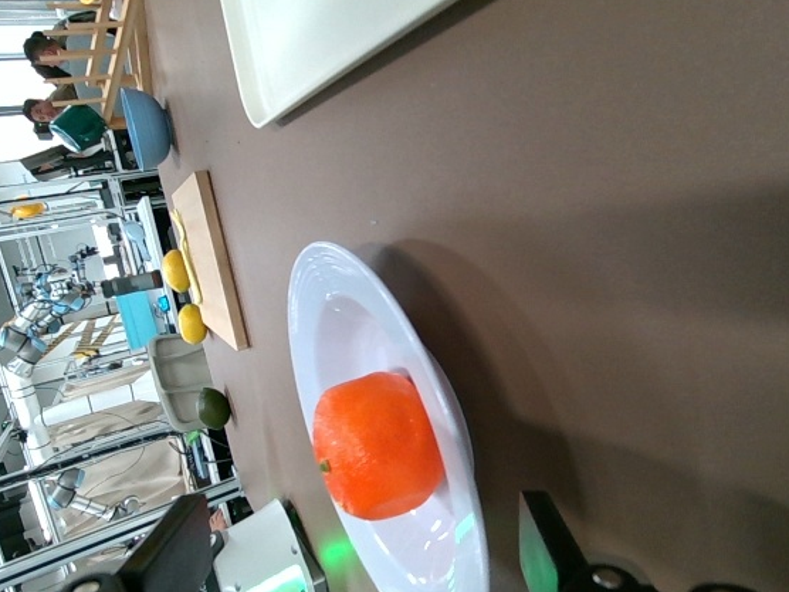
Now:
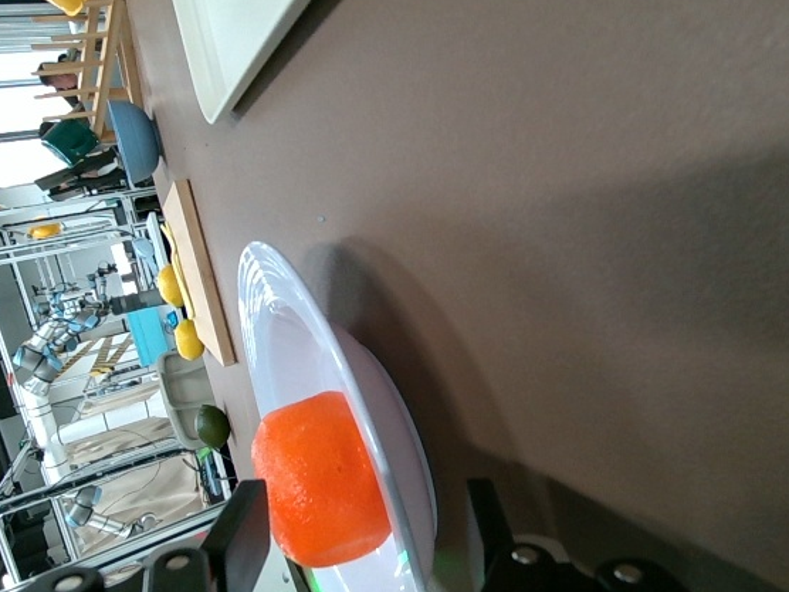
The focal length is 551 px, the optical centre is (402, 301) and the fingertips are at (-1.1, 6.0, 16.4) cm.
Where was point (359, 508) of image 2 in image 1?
[412, 469]
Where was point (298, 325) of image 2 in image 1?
[351, 316]
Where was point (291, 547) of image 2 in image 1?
[352, 501]
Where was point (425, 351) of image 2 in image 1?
[473, 338]
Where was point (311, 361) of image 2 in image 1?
[355, 347]
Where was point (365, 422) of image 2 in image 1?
[438, 394]
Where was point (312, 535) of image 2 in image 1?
[373, 491]
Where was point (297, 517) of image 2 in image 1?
[361, 475]
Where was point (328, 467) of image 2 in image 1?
[387, 435]
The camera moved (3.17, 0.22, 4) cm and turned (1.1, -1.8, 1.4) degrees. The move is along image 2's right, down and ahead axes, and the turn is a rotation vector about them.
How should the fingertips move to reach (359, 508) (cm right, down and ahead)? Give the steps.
Same point in image 1: (412, 469)
Lens distortion: small
With the camera's turn undone = (412, 469) rotated by (-1.1, 1.8, -1.4) degrees = (434, 480)
Parallax in x = 434 - 359 = 75 px
Pixels from centre = 434 - 402 = 32 px
Depth = (focal length * move right - pixels from centre * move ahead) / parallax = (551 * 3.17 - 32 * 4) / 75 = (1746.67 - 128) / 75 = 1618.67 / 75 = 21.6 cm
Right of the camera = (x - centre x) * depth / focal length = (359 - 402) * 21.6 / 551 = -1.7 cm
Down from the camera = (y - centre y) * depth / focal length = (508 - 301) * 21.6 / 551 = 8.1 cm
From the fingertips = (right, down, depth) - fingertips = (-1.7, 8.1, 21.6) - (-1.1, 6.0, 16.4) = (-0.6, 2.1, 5.2) cm
Between the fingers? no
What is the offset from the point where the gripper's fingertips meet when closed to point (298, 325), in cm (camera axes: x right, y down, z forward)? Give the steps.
Same point in image 1: (351, 316)
Lens distortion: small
With the camera's turn undone = (351, 316) rotated by (-1.1, 1.8, -1.4) degrees = (369, 328)
Parallax in x = 369 - 298 = 71 px
Pixels from centre = 369 - 402 = -33 px
Depth = (focal length * move right - pixels from centre * move ahead) / parallax = (551 * 3.17 - (-33) * 4) / 71 = (1746.67 - (-132)) / 71 = 1878.67 / 71 = 26.5 cm
Right of the camera = (x - centre x) * depth / focal length = (298 - 402) * 26.5 / 551 = -5.0 cm
Down from the camera = (y - centre y) * depth / focal length = (325 - 301) * 26.5 / 551 = 1.2 cm
From the fingertips = (right, down, depth) - fingertips = (-5.0, 1.2, 26.5) - (-1.1, 6.0, 16.4) = (-3.9, -4.8, 10.1) cm
Between the fingers? no
